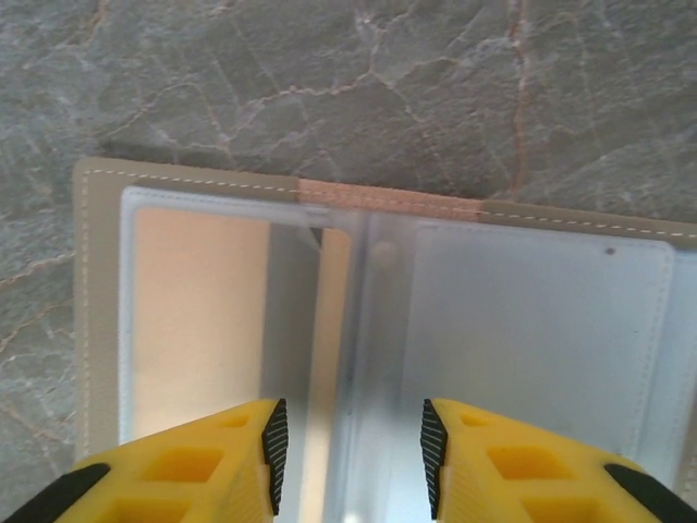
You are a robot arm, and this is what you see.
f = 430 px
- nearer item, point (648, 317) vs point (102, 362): Point (648, 317).
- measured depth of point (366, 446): 4.5 in.
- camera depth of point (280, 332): 4.4 in.
